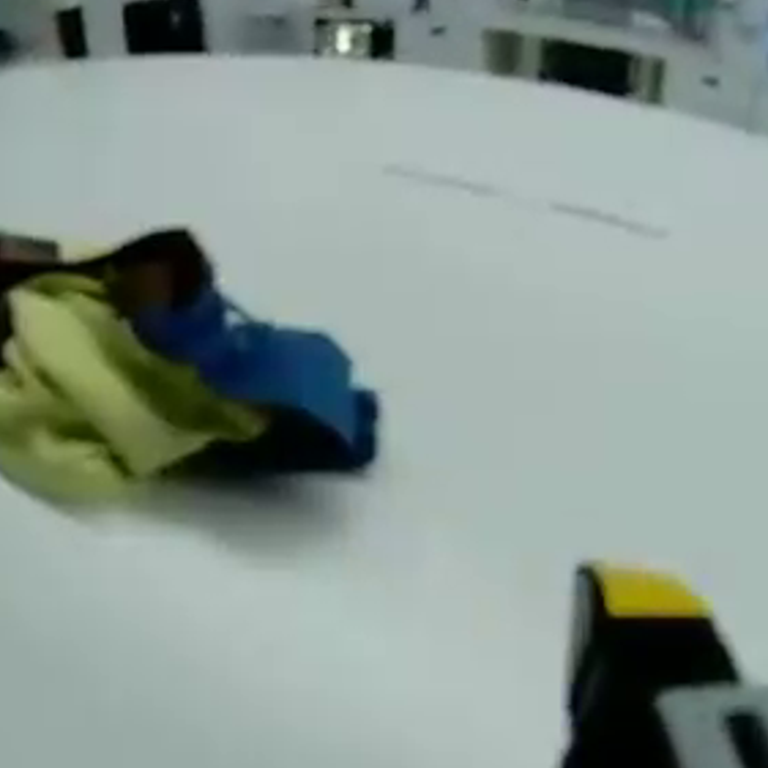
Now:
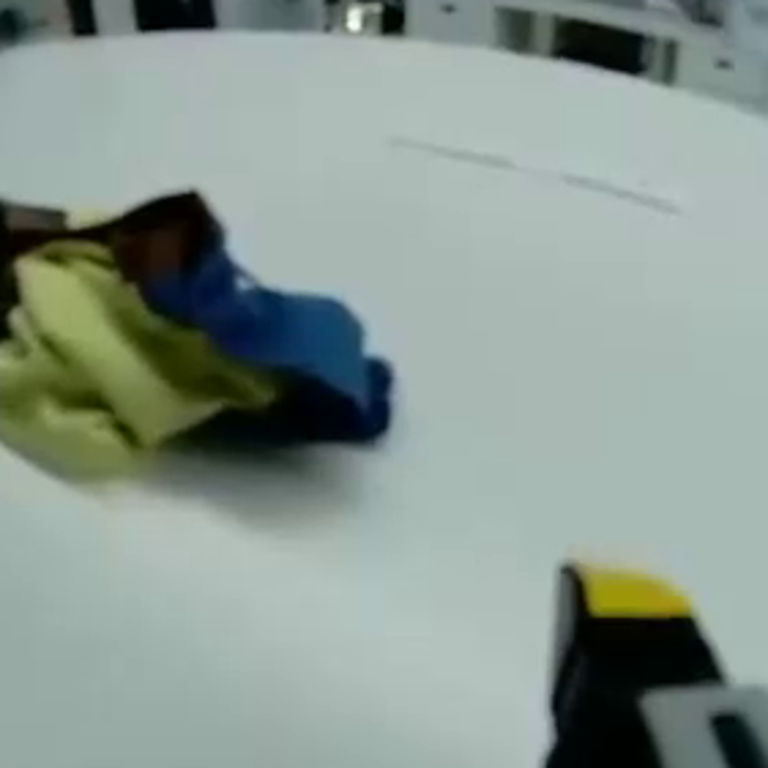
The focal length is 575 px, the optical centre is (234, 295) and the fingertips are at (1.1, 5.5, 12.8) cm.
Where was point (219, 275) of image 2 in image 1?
[210, 310]
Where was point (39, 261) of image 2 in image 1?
[32, 293]
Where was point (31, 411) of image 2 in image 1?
[26, 441]
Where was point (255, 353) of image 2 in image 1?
[244, 388]
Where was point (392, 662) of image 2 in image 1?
[383, 685]
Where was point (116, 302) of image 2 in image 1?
[108, 335]
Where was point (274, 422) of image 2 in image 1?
[264, 452]
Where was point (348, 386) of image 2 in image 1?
[335, 418]
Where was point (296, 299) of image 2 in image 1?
[284, 333]
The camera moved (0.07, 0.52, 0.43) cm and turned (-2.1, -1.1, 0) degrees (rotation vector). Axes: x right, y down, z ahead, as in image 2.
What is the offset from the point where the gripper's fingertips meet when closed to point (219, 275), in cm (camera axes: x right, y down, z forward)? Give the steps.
Same point in image 1: (210, 310)
Lens distortion: small
With the camera's turn undone = (210, 310) rotated by (2.1, 1.1, 0) degrees = (221, 289)
Parallax in y = 289 − 275 = 14 px
Pixels from centre = 289 − 295 = -6 px
Depth = (focal length × move down − pixels from centre × move ahead) ÷ parallax = (575 × 0.52 − (-6) × 0.43) ÷ 14 = (299 − (-2.58)) ÷ 14 = 301.58 ÷ 14 = 21.5 cm
Right of the camera = (x − centre x) × depth ÷ focal length = (219 − 234) × 21.5 ÷ 575 = -0.6 cm
Down from the camera = (y − centre y) × depth ÷ focal length = (275 − 295) × 21.5 ÷ 575 = -0.7 cm
Offset = (right, down, depth) − fingertips = (-0.6, -0.7, 21.5) − (1.1, 5.5, 12.8) = (-1.7, -6.2, 8.7) cm
Between the fingers? no
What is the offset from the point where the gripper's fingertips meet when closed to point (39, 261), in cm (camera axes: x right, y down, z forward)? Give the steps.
Same point in image 1: (32, 293)
Lens distortion: small
With the camera's turn undone = (32, 293) rotated by (2.1, 1.1, 0) degrees = (44, 272)
Parallax in y = 272 − 261 = 11 px
Pixels from centre = 272 − 295 = -23 px
Depth = (focal length × move down − pixels from centre × move ahead) ÷ parallax = (575 × 0.52 − (-23) × 0.43) ÷ 11 = (299 − (-9.89)) ÷ 11 = 308.89 ÷ 11 = 28.1 cm
Right of the camera ≈ -10.0 cm
Down from the camera ≈ -1.8 cm
Offset = (right, down, depth) − fingertips = (-10.0, -1.8, 28.1) − (1.1, 5.5, 12.8) = (-11.1, -7.3, 15.3) cm
Between the fingers? no
